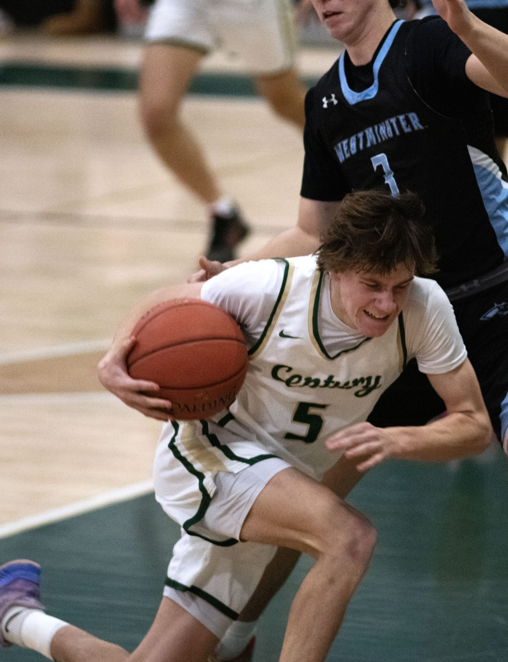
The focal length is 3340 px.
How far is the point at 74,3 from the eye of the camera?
33503 millimetres

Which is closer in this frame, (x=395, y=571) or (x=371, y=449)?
(x=371, y=449)

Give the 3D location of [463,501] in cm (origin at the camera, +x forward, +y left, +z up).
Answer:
(1013, -63, -52)

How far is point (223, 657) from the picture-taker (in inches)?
299

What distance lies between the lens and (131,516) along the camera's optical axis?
9931mm

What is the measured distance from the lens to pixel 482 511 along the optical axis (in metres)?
9.94

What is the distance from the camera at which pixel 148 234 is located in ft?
56.5

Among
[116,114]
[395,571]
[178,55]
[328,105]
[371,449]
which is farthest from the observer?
[116,114]

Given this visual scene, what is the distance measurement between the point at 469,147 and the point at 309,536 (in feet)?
3.85

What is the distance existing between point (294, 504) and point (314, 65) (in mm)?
21133

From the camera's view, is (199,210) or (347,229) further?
(199,210)

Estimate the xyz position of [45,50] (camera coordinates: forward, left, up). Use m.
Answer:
(30.78, 1.91, 2.58)

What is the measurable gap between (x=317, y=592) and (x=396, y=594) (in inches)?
90.3

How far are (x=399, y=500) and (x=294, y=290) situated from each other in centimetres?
350

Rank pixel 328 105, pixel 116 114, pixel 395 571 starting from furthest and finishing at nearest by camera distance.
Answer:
1. pixel 116 114
2. pixel 395 571
3. pixel 328 105

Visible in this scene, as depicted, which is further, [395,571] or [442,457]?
[395,571]

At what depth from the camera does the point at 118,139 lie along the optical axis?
22733 mm

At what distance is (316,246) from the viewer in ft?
24.7

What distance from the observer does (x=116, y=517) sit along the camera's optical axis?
9.92 m

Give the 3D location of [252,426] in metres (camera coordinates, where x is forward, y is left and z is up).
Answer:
(7.01, 0.00, -0.20)

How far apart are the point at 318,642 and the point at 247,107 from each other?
1900 cm

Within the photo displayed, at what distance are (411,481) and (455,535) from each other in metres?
1.09

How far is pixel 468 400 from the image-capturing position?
6794 millimetres
